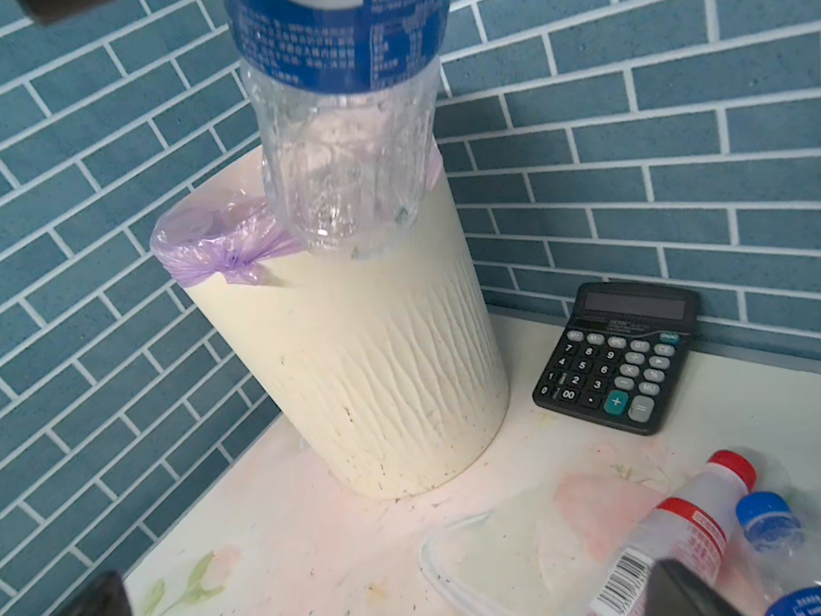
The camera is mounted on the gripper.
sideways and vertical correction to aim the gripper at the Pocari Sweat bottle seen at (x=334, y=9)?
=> 0.9 centimetres to the left; 8.8 centimetres up
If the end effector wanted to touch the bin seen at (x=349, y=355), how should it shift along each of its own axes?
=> 2.1 centimetres to the left; 14.0 centimetres down; 28.8 centimetres forward
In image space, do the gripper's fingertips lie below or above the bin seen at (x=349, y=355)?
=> below
